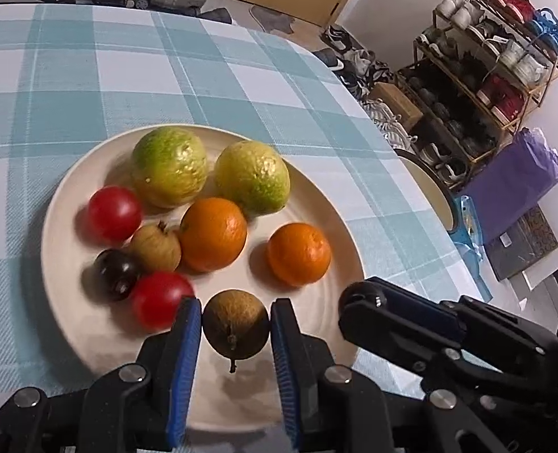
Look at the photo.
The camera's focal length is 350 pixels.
**Question:** What is the direct line distance between the spot at x=383, y=18 and the spot at x=172, y=28? (in mm) Tell me briefly.
**Answer:** About 2461 mm, straight-line.

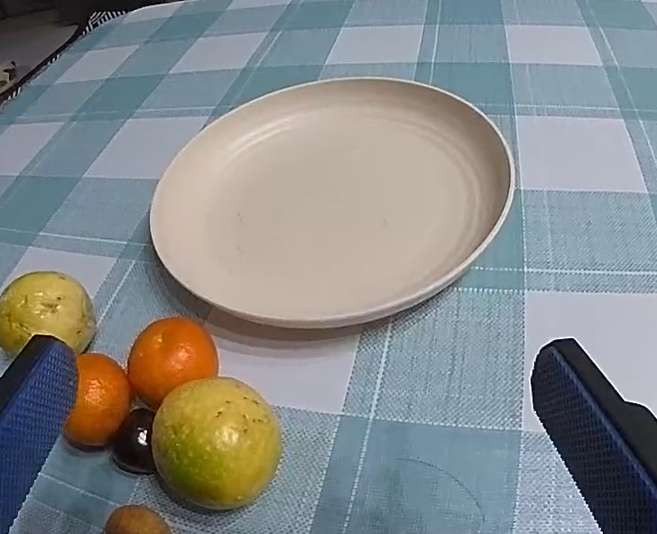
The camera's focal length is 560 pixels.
**Question:** What is the direct line distance between the spot at x=41, y=349 and the spot at x=131, y=395? (in mm) Tell me briefly.
**Answer:** About 148 mm, straight-line.

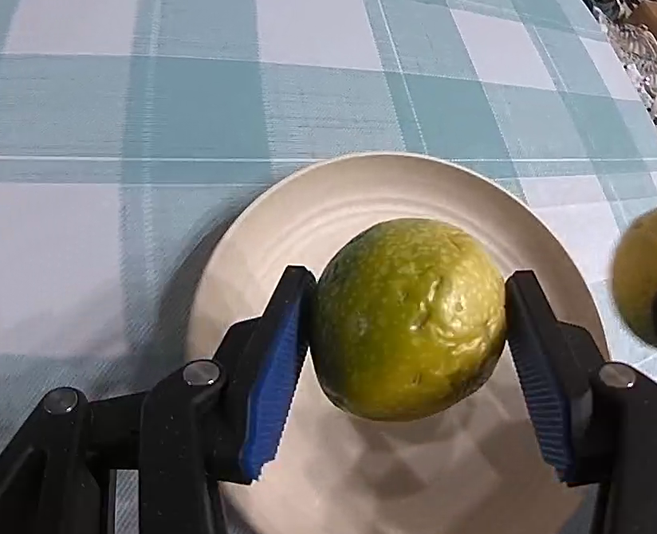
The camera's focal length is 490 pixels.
**Question:** What is the direct line distance between the spot at x=576, y=196 and the spot at x=510, y=159? (in mm) Tell me briefly.
**Answer:** About 64 mm, straight-line.

